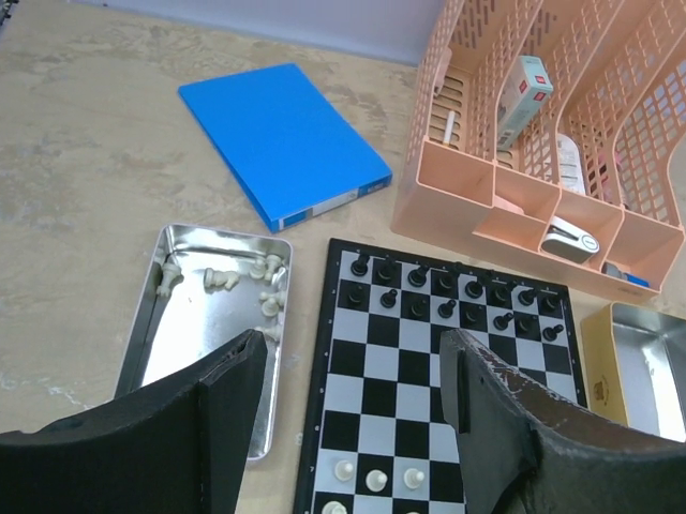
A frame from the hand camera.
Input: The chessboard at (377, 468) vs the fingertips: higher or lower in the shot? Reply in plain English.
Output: The chessboard at (377, 468) is lower in the shot.
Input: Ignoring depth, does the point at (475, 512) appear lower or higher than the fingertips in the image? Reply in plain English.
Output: In the image, the point at (475, 512) appears lower than the fingertips.
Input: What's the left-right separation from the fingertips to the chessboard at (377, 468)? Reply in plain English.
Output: Lining my fingers up with the chessboard at (377, 468) takes a sideways move of 0.3 cm right.
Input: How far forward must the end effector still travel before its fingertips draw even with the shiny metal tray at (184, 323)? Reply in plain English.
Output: Along where the gripper points, the separation between its tips and the shiny metal tray at (184, 323) is 15.1 cm.
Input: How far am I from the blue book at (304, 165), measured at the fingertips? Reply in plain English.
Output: The gap between the jaw tips and the blue book at (304, 165) is about 39.7 cm.
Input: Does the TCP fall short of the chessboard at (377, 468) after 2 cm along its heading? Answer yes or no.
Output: yes
